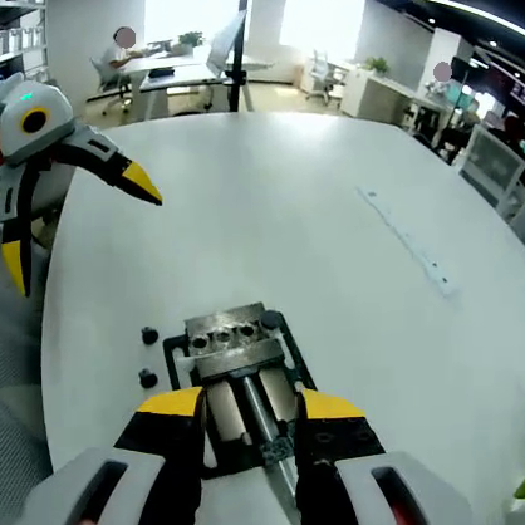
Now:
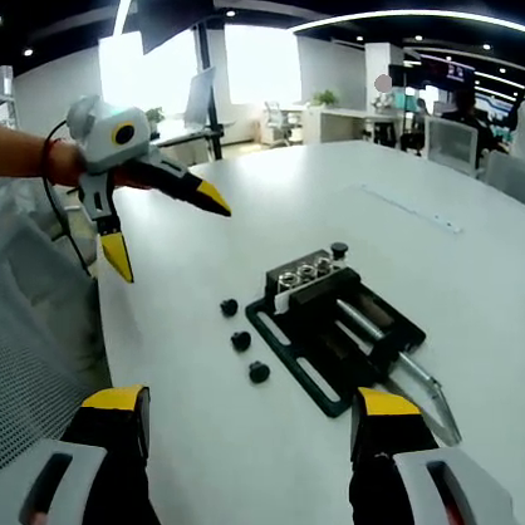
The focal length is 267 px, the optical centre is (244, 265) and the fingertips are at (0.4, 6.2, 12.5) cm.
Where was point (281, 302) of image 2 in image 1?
[185, 364]
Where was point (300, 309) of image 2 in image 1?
[200, 380]
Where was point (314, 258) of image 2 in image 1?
[245, 314]
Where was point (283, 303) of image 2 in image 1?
[184, 370]
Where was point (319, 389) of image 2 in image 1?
[200, 453]
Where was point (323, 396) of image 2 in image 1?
[202, 460]
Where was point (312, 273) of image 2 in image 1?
[229, 339]
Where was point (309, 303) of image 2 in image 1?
[211, 377]
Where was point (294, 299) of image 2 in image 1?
[196, 370]
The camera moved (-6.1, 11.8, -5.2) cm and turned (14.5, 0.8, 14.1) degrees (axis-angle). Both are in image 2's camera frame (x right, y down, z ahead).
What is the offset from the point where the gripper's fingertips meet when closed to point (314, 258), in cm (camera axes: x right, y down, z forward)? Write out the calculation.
Same point in image 1: (245, 314)
Lens distortion: small
Without the rotation = (245, 314) rotated by (-14.5, -0.8, -14.1) degrees = (263, 387)
Disparity in y = 387 - 258 = 129 px
Pixels from centre = 387 - 265 = 122 px
Depth = (focal length · move down - pixels from centre · move ahead) / disparity = (267 · 11.8 - 122 · (-5.2)) / 129 = (3150.6 - (-634.4)) / 129 = 3785 / 129 = 29.3 cm
Right of the camera ≈ 7.9 cm
Down from the camera ≈ -0.8 cm
From the fingertips = (right, down, depth) - fingertips = (7.9, -0.8, 29.3) - (0.4, 6.2, 12.5) = (7.5, -7.0, 16.8) cm
If I closed now, would that point be between the fingertips? no
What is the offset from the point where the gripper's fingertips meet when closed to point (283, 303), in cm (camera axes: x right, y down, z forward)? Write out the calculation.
Same point in image 1: (184, 370)
Lens distortion: small
Without the rotation = (184, 370) rotated by (-14.5, -0.8, -14.1) degrees = (211, 473)
Disparity in y = 473 - 303 = 170 px
Pixels from centre = 473 - 265 = 208 px
Depth = (focal length · move down - pixels from centre · move ahead) / disparity = (267 · 11.8 - 208 · (-5.2)) / 170 = (3150.6 - (-1081.6)) / 170 = 4232.2 / 170 = 24.9 cm
Right of the camera = (x - centre x) · depth / focal length = (283 - 244) · 24.9 / 267 = 3.6 cm
Down from the camera = (y - centre y) · depth / focal length = (303 - 265) · 24.9 / 267 = 3.5 cm
From the fingertips = (right, down, depth) - fingertips = (3.6, 3.5, 24.9) - (0.4, 6.2, 12.5) = (3.2, -2.7, 12.4) cm
If I closed now, would that point be between the fingertips? no
